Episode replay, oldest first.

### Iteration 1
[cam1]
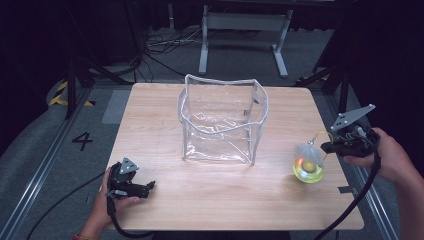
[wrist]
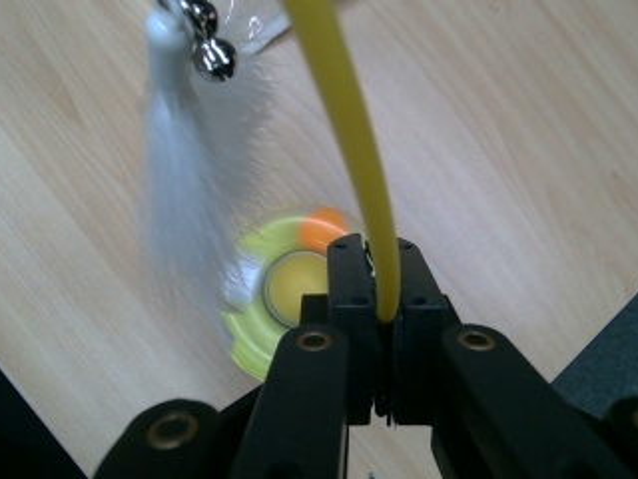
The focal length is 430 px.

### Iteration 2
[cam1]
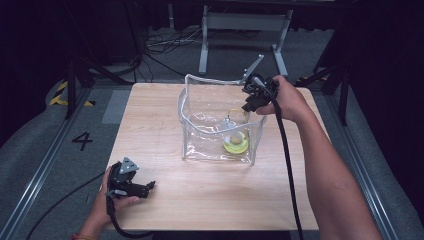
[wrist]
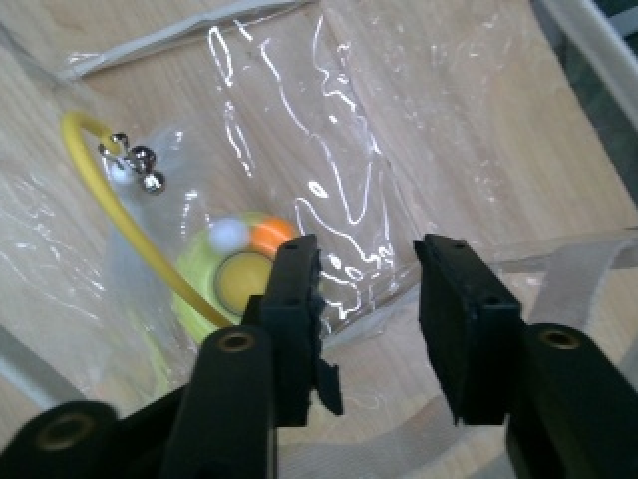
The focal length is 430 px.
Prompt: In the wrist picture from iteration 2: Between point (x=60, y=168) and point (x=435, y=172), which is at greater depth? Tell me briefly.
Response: My answer is point (x=435, y=172).

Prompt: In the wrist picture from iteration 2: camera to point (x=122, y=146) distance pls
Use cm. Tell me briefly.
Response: It's about 28.9 centimeters away.

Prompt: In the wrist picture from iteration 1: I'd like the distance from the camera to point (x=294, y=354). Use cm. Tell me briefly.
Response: That's 7.1 centimeters.

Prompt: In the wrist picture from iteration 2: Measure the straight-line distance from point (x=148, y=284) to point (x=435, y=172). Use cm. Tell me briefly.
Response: Around 22.6 centimeters.

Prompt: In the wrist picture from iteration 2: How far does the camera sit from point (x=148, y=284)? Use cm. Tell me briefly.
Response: Somewhere near 29.0 centimeters.

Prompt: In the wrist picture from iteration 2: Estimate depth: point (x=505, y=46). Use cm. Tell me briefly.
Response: About 36.5 centimeters from the camera.

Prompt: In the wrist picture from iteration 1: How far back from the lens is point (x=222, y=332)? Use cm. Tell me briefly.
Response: Close to 27.8 centimeters.

